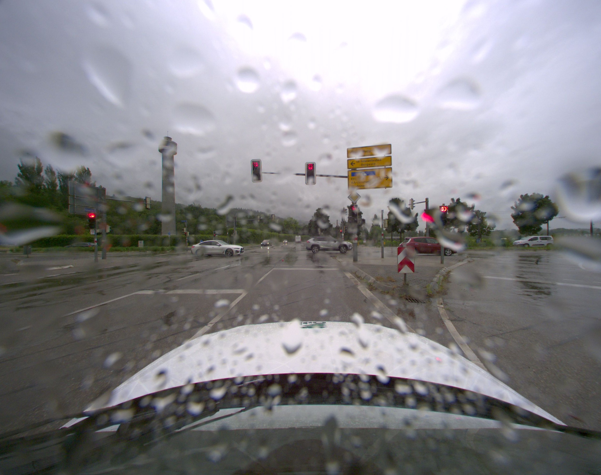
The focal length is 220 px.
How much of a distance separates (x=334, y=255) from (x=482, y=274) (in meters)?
11.3

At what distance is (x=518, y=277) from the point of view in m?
8.64

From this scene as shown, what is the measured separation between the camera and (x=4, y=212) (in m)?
70.6

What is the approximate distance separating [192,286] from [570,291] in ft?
36.7

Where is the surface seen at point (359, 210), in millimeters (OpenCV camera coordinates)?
(12753, -5905, 51897)

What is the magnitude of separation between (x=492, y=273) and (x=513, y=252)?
15.0m

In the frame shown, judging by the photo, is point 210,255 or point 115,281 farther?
point 210,255

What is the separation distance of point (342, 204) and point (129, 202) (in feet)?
68.3

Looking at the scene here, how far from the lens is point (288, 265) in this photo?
1256 cm

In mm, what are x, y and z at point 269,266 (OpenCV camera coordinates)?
(-1934, 1625, 12397)

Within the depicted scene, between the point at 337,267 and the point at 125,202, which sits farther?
the point at 125,202

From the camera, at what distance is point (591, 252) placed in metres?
19.6

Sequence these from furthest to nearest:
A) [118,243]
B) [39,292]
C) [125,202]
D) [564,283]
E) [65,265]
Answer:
1. [118,243]
2. [125,202]
3. [65,265]
4. [564,283]
5. [39,292]

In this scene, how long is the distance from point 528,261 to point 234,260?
1905 cm

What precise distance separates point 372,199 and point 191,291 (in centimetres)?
1099

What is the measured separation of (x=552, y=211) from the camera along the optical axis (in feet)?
122

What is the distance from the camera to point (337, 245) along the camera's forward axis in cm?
2184

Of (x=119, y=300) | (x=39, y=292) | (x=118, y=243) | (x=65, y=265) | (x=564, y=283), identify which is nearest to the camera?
(x=119, y=300)

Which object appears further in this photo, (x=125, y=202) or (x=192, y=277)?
(x=125, y=202)

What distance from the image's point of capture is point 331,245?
2176 cm

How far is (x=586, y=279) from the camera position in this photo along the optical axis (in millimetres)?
8237

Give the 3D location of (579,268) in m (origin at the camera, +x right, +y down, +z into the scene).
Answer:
(13.55, 1.58, 11.11)

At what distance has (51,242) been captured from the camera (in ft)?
146
